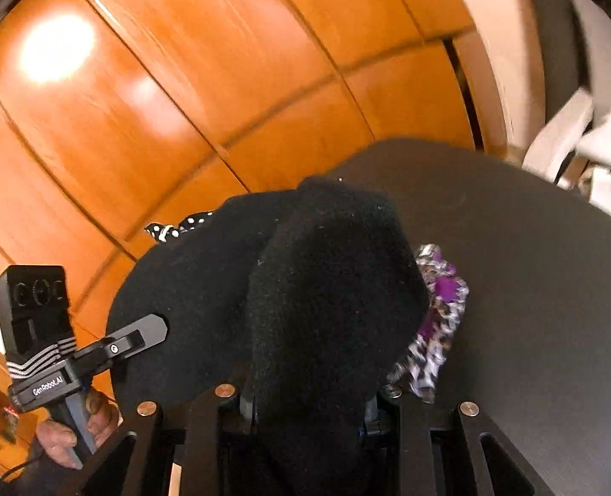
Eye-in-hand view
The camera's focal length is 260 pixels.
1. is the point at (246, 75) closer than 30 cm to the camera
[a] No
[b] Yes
a
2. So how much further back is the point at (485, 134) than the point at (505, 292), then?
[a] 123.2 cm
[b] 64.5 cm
b
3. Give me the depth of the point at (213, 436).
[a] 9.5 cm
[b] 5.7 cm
b
